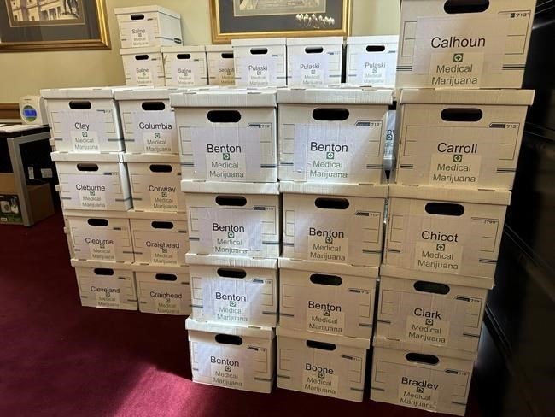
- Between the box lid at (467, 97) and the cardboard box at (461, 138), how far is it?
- 0.10 metres
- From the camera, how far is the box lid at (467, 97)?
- 1.31 metres
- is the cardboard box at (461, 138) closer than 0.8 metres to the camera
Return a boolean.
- False
